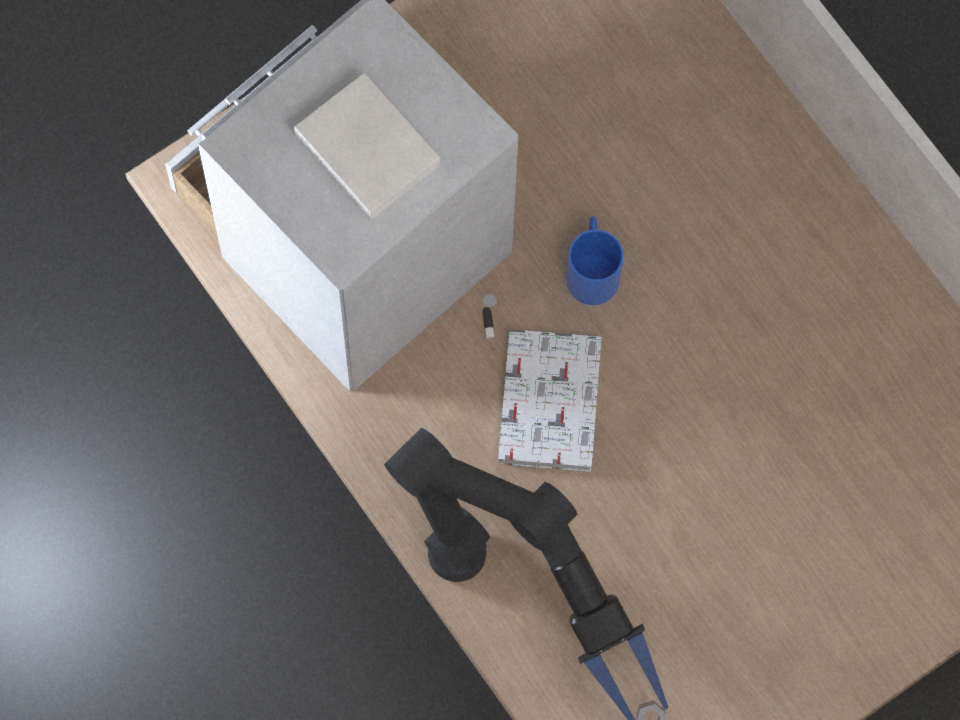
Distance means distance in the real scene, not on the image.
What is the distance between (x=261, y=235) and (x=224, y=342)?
97.2 centimetres

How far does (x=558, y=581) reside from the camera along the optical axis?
4.510 meters

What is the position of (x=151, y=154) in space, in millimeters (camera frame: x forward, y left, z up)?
(5581, 570, 357)

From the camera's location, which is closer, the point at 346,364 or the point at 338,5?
the point at 346,364

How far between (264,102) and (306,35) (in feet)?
0.487

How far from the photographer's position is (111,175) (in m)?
5.569

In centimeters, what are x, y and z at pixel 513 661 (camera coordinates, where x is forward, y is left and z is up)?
(471.5, -4.9, -44.2)

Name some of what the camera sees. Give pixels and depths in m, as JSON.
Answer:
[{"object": "mug", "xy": [594, 266], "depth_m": 4.890}, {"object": "box", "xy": [367, 146], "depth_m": 4.396}]

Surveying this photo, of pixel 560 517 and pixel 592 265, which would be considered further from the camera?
pixel 592 265

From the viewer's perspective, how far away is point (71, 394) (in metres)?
5.453

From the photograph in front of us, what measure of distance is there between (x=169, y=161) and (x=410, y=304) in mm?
440

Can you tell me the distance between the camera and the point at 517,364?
15.804 feet

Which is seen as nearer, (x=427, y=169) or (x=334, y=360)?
(x=427, y=169)

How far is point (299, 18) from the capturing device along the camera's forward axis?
565.8 cm

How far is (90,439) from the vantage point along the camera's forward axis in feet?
17.817

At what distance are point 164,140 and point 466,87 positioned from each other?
1.249 meters

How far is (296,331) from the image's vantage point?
483.7cm

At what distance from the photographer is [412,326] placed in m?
4.798
